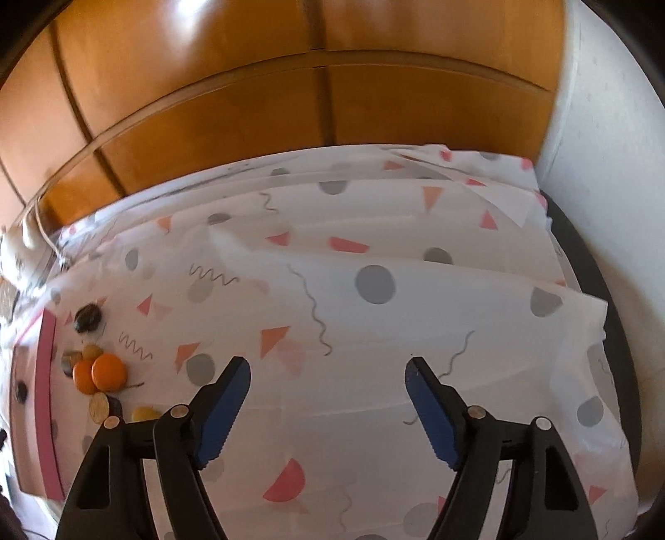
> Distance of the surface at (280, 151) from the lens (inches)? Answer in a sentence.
The surface at (280, 151) lies at roughly 12.9 in from the camera.
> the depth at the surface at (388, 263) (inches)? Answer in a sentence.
The surface at (388, 263) lies at roughly 7.2 in from the camera.
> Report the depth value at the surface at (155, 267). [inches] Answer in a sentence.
As far as I can tell, the surface at (155, 267) is 10.4 in from the camera.
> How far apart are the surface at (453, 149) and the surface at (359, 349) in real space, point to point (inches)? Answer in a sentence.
The distance separating the surface at (453, 149) and the surface at (359, 349) is roughly 13.2 in.
